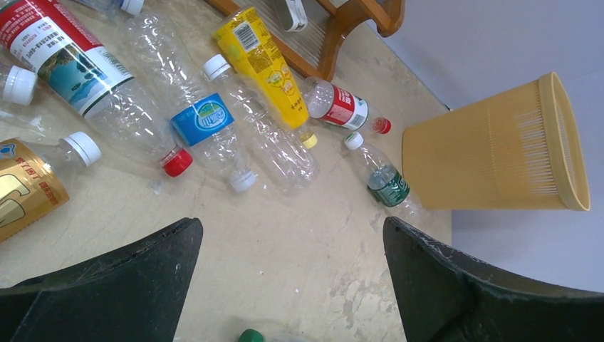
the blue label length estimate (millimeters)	62
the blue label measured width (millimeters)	38
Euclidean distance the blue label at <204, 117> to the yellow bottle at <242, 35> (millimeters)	127
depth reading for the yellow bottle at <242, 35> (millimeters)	391
